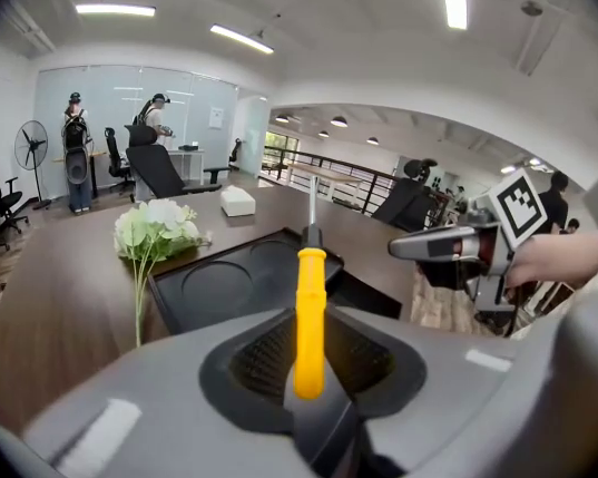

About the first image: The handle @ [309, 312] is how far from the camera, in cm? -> 11cm
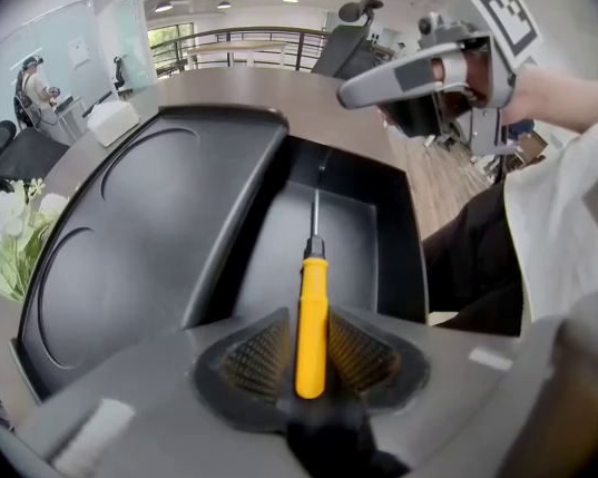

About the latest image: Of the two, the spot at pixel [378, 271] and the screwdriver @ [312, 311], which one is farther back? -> The spot at pixel [378, 271]
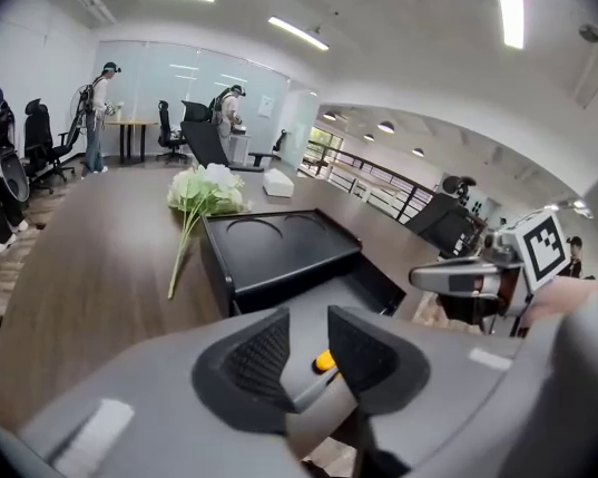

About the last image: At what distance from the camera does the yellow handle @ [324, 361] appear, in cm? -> 17cm
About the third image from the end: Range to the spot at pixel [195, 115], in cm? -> 265cm
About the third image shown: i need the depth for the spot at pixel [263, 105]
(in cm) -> 316cm
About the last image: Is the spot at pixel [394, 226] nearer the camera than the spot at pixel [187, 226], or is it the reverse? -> The spot at pixel [187, 226]
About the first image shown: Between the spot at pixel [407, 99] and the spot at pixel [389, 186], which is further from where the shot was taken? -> The spot at pixel [389, 186]
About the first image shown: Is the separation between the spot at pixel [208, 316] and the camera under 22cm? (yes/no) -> Yes
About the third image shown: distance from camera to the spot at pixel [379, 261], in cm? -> 41cm
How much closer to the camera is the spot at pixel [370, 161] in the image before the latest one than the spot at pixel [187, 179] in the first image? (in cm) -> 283cm
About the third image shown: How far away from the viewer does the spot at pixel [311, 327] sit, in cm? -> 21cm
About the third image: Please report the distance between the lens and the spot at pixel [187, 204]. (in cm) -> 31cm
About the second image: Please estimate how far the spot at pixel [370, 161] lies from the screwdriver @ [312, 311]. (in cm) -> 13cm
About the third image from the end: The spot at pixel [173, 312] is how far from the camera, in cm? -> 13cm
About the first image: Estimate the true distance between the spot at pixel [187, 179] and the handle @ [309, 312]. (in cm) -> 387cm
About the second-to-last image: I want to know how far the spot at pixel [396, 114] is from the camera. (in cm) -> 12cm
